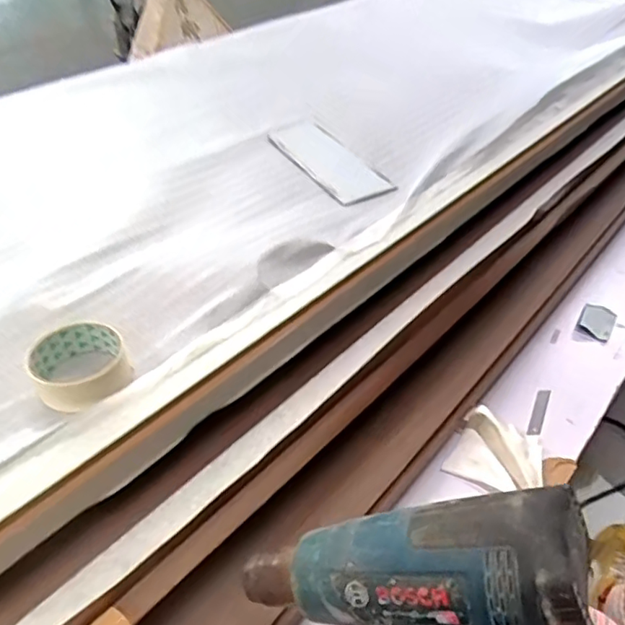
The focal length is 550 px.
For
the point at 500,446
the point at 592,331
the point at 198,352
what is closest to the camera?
the point at 198,352

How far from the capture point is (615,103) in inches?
45.67

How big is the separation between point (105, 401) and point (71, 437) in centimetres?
4.3

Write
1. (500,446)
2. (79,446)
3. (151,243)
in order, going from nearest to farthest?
1. (79,446)
2. (151,243)
3. (500,446)

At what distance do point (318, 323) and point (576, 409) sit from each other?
1.569 feet

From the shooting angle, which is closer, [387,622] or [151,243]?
[387,622]

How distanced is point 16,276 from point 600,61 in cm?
112.6

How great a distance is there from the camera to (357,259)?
0.698 meters

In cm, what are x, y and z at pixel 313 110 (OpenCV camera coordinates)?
(0.3, -58.2, 159.2)

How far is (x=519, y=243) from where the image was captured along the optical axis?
892 millimetres

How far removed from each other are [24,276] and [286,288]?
30.7 centimetres

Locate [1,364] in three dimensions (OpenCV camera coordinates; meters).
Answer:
(-0.307, 0.051, 0.546)

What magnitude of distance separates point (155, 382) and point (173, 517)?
13.0 cm

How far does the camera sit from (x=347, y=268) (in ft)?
2.259

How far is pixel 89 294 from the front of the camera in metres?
0.614

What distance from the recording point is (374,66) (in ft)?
4.919

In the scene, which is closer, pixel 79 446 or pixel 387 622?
pixel 387 622

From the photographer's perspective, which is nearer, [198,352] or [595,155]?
[198,352]

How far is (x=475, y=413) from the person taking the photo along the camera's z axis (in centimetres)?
77.2

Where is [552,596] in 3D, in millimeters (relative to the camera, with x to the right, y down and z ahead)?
(117, 138, 269)

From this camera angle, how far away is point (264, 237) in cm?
68.1

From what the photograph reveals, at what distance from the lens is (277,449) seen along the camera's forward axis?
1.941 ft

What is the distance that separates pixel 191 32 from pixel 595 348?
132.9 cm
